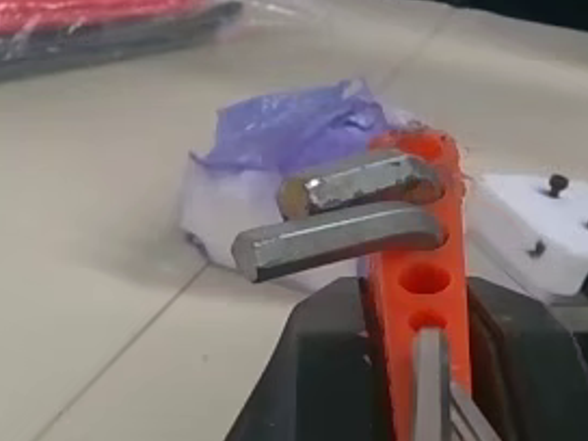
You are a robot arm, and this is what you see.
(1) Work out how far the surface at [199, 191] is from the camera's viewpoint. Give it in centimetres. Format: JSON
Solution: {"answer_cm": 37.4}
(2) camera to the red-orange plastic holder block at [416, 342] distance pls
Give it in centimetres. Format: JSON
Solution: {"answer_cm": 7.5}
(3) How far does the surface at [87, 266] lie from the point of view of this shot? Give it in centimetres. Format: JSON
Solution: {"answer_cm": 39.4}
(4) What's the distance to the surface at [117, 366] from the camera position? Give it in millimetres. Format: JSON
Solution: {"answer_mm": 341}
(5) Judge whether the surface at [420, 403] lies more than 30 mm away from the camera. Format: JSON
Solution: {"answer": true}
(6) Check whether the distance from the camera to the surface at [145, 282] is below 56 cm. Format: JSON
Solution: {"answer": true}
